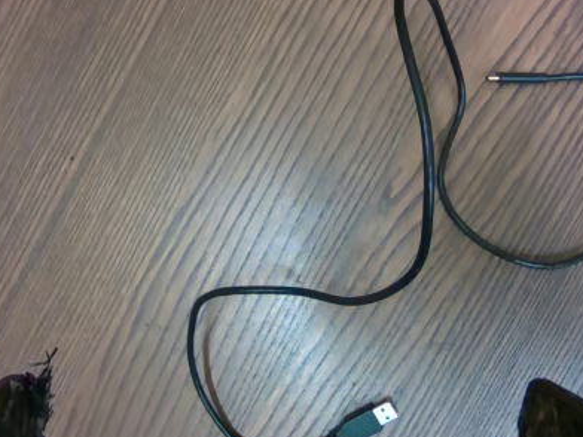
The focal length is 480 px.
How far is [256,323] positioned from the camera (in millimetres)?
329

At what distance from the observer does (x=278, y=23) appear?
0.336 meters

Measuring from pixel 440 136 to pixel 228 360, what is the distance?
20.8cm

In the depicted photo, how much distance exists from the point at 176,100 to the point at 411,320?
0.222 m

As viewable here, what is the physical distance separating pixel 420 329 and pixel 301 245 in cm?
9.5

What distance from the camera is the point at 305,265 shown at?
0.326 meters

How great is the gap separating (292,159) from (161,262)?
0.118m

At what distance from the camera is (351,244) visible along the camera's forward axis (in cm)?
32.2

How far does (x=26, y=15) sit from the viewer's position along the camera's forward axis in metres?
0.367

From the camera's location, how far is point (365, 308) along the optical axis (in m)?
0.318

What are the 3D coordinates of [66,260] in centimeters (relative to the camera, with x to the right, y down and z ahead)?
(-16.6, 3.1, 35.3)

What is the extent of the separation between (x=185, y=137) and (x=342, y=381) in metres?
0.200

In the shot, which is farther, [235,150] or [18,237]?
[18,237]

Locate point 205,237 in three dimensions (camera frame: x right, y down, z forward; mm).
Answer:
(-60, 13, 338)

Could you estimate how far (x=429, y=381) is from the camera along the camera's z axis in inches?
12.19

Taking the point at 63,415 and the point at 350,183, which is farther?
the point at 63,415

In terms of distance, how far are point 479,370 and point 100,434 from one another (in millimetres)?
267

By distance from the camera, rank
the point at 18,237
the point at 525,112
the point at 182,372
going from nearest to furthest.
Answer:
the point at 525,112 < the point at 182,372 < the point at 18,237

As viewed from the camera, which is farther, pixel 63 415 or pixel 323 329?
pixel 63 415

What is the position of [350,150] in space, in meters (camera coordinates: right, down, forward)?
(0.039, -0.045, 0.325)

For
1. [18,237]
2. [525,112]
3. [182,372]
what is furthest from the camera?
[18,237]

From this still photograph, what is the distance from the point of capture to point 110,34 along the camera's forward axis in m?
0.356

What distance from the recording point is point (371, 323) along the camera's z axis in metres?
0.317
